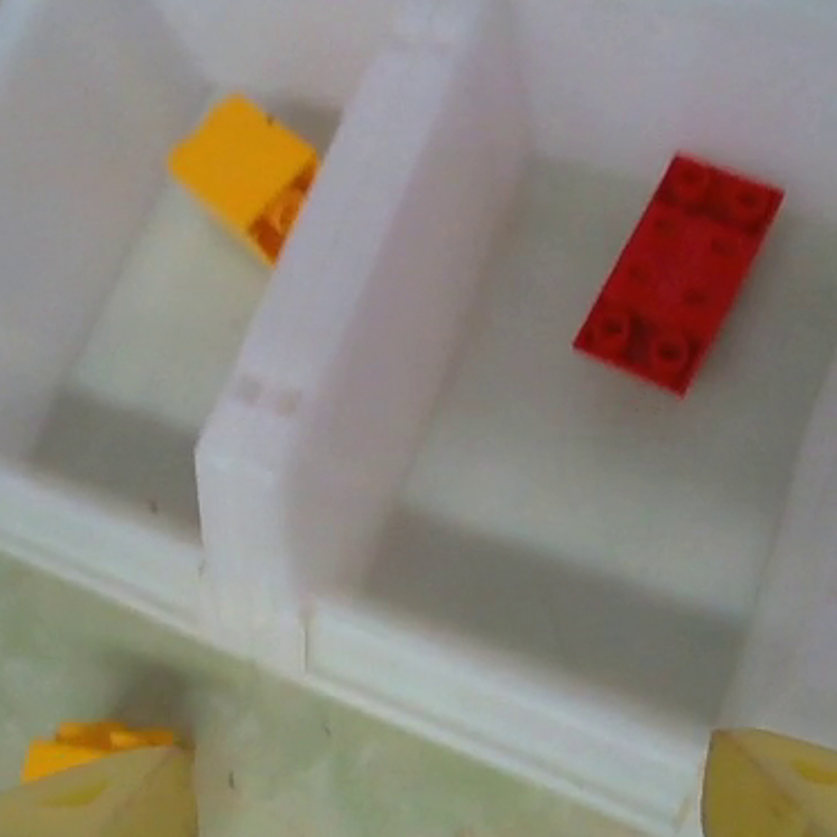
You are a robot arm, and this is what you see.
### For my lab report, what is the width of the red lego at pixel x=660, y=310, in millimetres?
31

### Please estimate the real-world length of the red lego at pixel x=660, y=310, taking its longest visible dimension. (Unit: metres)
0.061

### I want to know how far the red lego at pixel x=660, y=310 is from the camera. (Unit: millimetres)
228

